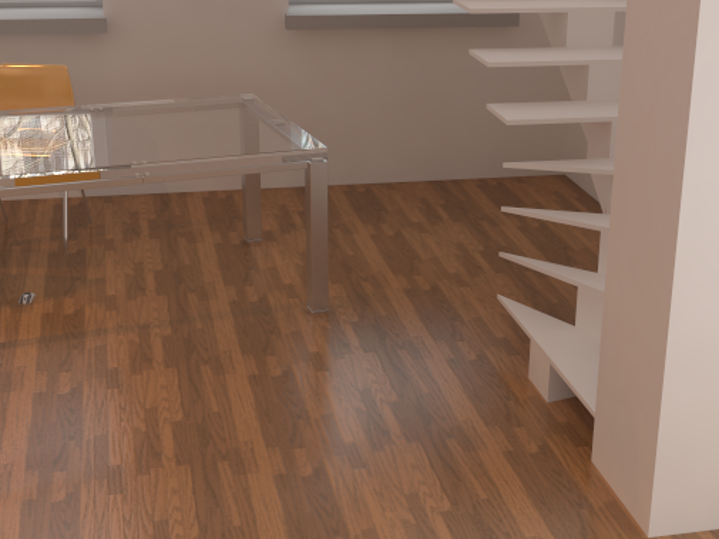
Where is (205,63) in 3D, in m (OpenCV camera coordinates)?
(-0.84, -1.14, 7.06)

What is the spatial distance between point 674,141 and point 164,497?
1.96 m

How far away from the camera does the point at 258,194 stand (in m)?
6.39

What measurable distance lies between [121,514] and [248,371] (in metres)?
1.10

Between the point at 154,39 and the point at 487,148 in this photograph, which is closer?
the point at 154,39

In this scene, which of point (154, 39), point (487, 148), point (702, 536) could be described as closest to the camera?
point (702, 536)

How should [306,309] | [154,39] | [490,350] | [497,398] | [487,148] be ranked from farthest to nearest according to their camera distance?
1. [487,148]
2. [154,39]
3. [306,309]
4. [490,350]
5. [497,398]

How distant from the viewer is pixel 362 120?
24.1ft

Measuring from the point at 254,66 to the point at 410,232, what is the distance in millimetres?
1360

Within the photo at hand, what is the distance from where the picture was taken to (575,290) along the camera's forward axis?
584 centimetres

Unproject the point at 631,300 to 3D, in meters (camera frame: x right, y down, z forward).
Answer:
(0.84, 0.10, 3.88)

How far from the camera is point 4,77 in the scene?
21.2 ft

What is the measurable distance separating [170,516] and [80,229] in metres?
2.95

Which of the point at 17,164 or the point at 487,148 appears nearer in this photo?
the point at 17,164

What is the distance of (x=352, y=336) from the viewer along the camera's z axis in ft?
17.5

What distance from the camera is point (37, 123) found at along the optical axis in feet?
18.6

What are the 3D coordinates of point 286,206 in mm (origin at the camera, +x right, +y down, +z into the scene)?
(-399, -346, 7039)

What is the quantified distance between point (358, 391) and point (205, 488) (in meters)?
0.87

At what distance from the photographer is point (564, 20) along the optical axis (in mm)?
5611

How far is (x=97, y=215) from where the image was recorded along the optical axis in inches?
271

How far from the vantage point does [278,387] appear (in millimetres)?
4875

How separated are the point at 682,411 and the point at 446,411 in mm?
1157
